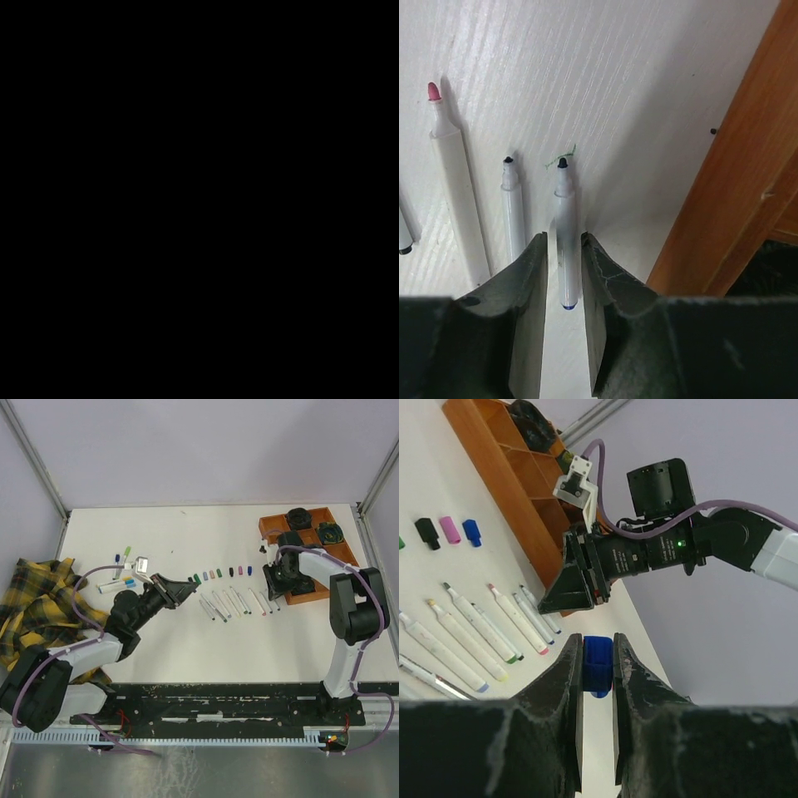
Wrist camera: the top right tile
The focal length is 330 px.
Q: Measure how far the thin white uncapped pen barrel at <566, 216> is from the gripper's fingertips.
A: About 1.1cm.
